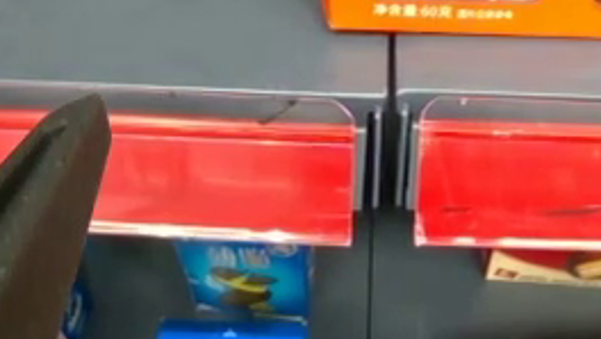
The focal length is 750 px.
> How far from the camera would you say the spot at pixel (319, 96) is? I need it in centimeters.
22.3 cm
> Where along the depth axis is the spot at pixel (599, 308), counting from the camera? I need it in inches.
23.6 in
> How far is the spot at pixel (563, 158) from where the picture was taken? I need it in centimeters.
21.2 cm
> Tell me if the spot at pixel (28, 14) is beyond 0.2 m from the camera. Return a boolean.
true
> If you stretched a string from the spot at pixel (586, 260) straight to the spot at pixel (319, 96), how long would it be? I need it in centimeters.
44.1 cm
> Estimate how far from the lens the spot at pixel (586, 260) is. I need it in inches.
23.2 in
